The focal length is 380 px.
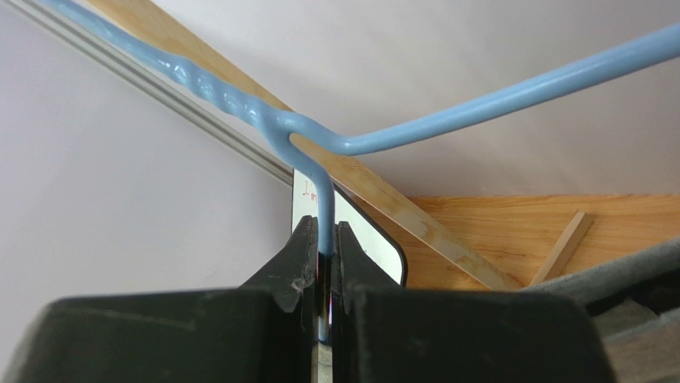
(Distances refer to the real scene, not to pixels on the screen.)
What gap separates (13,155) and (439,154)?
0.679m

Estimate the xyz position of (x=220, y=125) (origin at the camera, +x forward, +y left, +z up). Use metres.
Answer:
(0.782, 0.249, 0.139)

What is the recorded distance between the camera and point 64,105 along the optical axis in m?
0.636

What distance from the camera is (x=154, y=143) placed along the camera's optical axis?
0.726 metres

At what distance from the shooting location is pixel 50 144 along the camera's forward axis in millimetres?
624

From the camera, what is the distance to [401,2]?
34.3 cm

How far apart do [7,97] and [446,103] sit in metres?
0.680

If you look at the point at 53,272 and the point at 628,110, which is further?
the point at 53,272

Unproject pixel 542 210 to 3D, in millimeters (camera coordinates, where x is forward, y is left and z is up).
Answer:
(546, -288, -27)

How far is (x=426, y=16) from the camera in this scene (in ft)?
1.136

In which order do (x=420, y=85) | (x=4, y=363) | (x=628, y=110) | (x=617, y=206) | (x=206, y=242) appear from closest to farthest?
(x=628, y=110) < (x=420, y=85) < (x=617, y=206) < (x=4, y=363) < (x=206, y=242)

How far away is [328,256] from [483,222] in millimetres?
553

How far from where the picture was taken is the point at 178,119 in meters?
0.753

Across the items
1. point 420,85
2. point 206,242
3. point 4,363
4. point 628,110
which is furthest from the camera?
point 206,242

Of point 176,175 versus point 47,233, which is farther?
point 176,175

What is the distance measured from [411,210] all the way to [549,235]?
275mm

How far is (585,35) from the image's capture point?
1.000 feet

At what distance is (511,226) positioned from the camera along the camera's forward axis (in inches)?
22.42

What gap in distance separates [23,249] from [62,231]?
0.058 m

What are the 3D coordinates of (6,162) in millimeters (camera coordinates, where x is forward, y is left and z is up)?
(590, 538, 47)

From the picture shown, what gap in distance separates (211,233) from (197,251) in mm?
45

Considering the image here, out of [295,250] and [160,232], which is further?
[160,232]

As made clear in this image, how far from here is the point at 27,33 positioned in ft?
1.980
